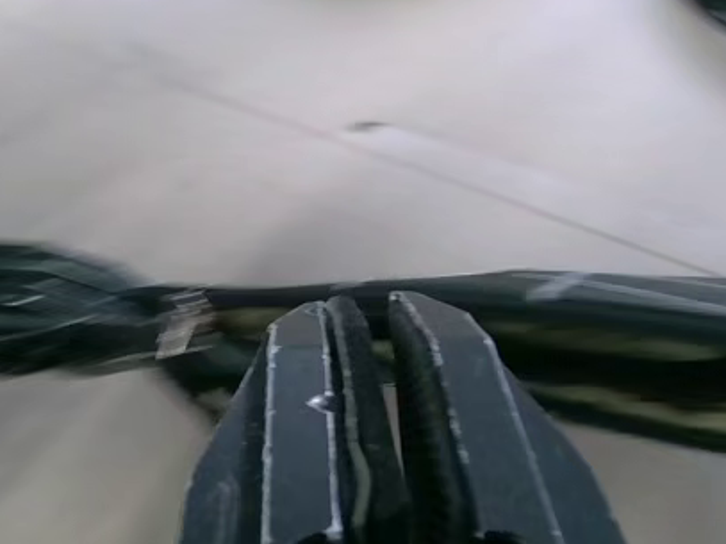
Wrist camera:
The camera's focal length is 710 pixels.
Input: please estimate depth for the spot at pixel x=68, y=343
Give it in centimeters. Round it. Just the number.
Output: 17
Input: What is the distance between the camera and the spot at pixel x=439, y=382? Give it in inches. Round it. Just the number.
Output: 3
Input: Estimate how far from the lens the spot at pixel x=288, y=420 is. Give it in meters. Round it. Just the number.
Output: 0.07
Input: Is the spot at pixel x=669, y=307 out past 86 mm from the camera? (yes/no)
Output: Yes
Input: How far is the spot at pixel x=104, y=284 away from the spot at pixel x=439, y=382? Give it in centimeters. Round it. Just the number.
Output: 13
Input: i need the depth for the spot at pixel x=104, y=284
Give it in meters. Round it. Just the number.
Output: 0.18
